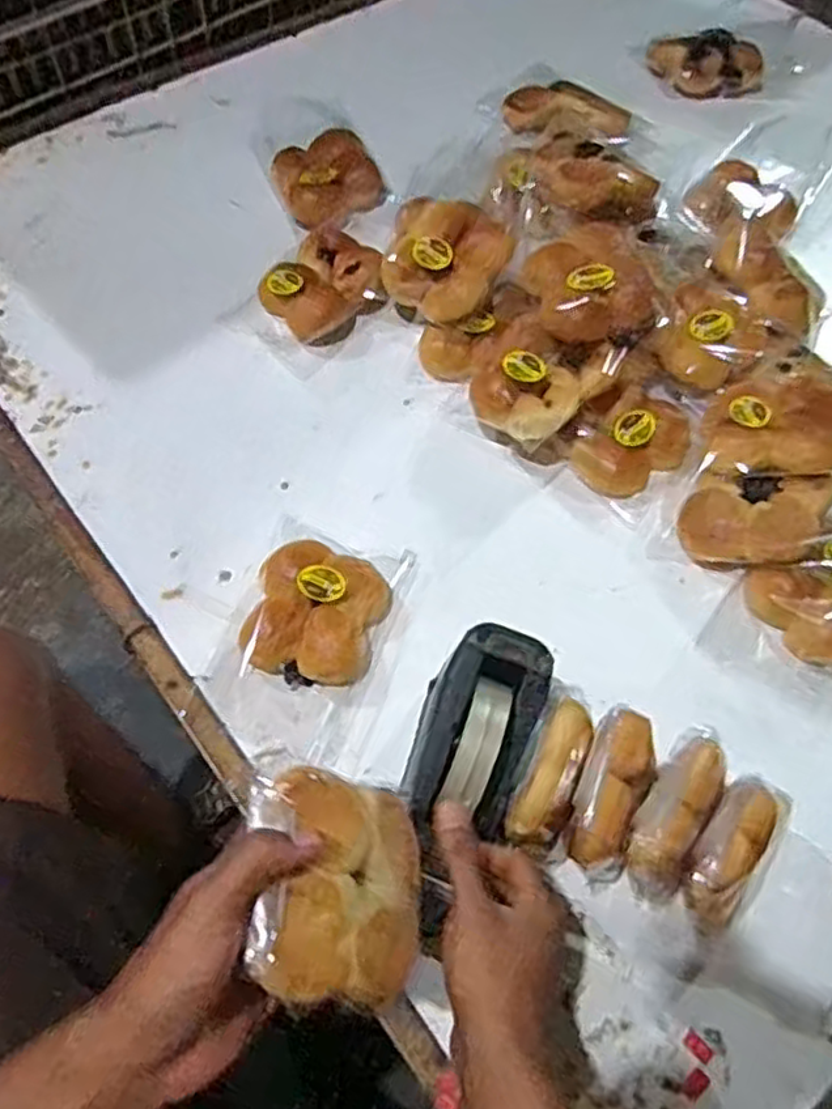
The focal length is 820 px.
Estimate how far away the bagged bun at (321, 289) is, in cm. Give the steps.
Opposite edges: (287, 330), (378, 250)
Actual span: about 12.3 cm
Span in the image = sqrt((378 - 287)^2 + (330 - 250)^2) = 121 px
Depth = focal length * actual span / span in the image = 820 * 12.3 / 121 = 83.4 cm
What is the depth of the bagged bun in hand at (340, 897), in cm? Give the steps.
Opposite edges: (309, 766), (309, 1009)
Actual span: about 12.3 cm
Span in the image = 1009 - 766 = 243 px
Depth = focal length * actual span / span in the image = 820 * 12.3 / 243 = 41.5 cm
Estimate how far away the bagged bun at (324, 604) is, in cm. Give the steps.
Opposite edges: (339, 552), (288, 683)
Actual span: about 11.6 cm
Span in the image = sqrt((339 - 288)^2 + (683 - 552)^2) = 141 px
Depth = focal length * actual span / span in the image = 820 * 11.6 / 141 = 67.5 cm
